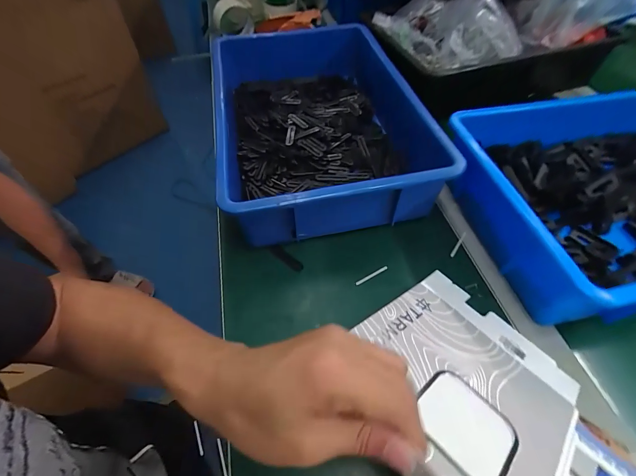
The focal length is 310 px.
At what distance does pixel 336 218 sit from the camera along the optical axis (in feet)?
1.18

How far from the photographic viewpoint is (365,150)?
1.489ft

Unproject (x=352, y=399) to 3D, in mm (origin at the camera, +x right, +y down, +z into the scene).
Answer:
(16, 78, 151)

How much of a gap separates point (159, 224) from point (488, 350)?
1.64 meters

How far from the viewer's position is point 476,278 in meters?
0.36

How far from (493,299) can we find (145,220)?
5.515 ft

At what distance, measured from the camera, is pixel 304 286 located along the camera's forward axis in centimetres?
37.7

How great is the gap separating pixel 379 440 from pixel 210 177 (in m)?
1.46

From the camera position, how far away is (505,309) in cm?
33.1

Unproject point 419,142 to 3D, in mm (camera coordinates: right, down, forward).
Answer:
(146, -138, 450)

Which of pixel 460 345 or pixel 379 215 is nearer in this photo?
pixel 460 345

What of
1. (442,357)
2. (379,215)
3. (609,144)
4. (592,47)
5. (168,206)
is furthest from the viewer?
(168,206)

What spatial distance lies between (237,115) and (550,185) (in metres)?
0.43

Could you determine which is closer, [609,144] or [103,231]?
[609,144]

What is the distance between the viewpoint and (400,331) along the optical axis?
28.7 cm

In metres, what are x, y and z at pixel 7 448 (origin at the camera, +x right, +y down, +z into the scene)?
(-0.174, 0.119, 0.176)

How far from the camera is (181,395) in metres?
0.18

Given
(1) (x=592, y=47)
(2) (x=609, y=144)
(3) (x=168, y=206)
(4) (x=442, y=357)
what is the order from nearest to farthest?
(4) (x=442, y=357) < (2) (x=609, y=144) < (1) (x=592, y=47) < (3) (x=168, y=206)

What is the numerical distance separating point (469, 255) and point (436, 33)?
0.37 meters

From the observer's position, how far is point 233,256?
36.8 cm

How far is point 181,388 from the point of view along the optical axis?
0.18 meters

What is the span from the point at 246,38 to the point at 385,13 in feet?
0.74

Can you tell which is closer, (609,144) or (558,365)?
(558,365)
